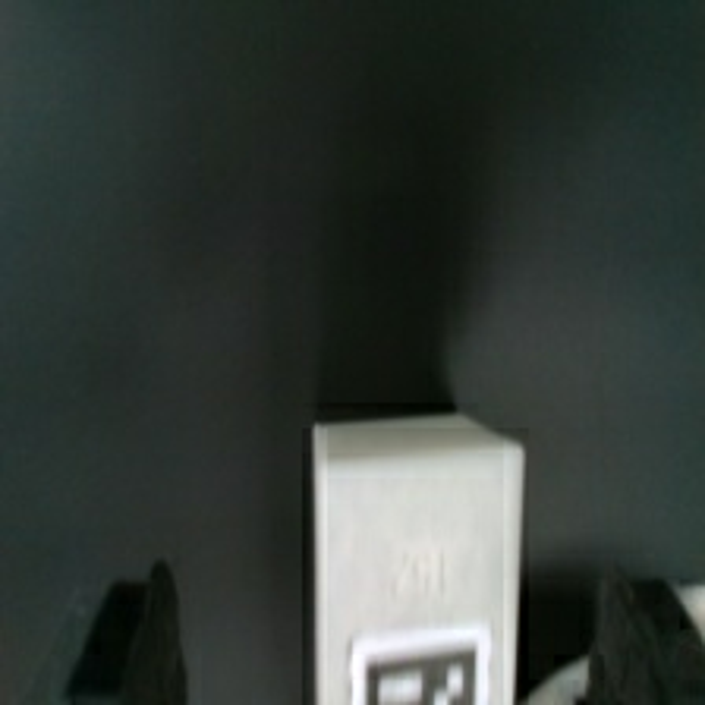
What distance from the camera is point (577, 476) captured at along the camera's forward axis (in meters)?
0.130

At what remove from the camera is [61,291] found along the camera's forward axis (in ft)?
0.352

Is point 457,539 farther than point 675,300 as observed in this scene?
No

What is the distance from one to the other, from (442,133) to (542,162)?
25mm

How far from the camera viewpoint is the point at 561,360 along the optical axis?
125 millimetres

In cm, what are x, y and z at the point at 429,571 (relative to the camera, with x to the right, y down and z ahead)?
(1.3, 2.3, 9.0)

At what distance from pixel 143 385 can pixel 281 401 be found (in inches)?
1.22

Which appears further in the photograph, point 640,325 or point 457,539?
point 640,325

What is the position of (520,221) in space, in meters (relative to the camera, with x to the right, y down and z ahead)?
(0.039, -0.017, 0.119)

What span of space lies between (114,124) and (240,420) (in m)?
0.044

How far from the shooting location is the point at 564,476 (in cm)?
13.0

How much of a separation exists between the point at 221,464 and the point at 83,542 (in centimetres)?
3.3

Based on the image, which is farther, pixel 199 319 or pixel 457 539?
pixel 199 319

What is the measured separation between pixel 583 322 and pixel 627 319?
0.038ft

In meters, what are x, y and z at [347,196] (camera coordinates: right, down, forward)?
(-0.002, -0.019, 0.112)

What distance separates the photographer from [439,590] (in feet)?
0.297

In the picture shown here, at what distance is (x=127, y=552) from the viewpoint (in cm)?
11.8

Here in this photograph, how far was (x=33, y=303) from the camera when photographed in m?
0.107

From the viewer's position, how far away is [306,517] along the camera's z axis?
0.122 m

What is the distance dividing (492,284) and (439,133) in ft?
0.080

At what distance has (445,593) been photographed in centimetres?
9.1
